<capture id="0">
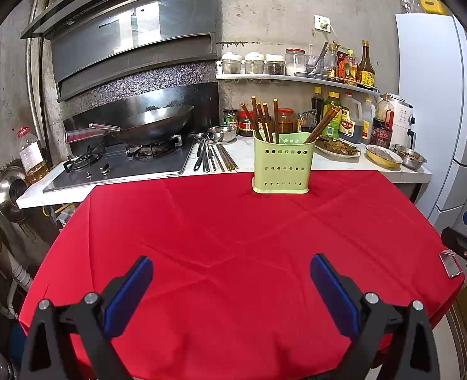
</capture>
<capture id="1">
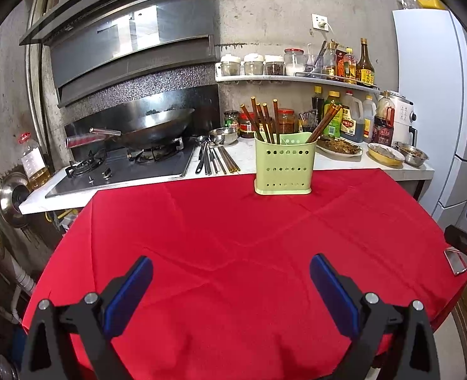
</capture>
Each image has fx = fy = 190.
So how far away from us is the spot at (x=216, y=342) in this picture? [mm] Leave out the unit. 188
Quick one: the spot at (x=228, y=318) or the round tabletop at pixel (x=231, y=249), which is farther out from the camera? round tabletop at pixel (x=231, y=249)
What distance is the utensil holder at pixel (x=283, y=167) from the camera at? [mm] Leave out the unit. 425
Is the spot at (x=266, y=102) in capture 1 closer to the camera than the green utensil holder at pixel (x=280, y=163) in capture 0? no
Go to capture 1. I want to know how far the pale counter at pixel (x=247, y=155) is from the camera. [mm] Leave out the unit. 694
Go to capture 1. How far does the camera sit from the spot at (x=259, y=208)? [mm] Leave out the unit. 421
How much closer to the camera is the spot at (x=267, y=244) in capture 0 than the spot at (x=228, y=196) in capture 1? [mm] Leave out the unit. 134
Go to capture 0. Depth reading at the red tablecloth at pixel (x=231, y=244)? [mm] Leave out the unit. 335
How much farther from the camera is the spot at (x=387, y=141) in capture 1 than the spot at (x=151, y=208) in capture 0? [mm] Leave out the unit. 262
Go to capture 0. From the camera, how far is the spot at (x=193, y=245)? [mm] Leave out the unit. 334
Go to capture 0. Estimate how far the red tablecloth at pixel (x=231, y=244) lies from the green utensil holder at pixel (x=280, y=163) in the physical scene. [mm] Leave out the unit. 210
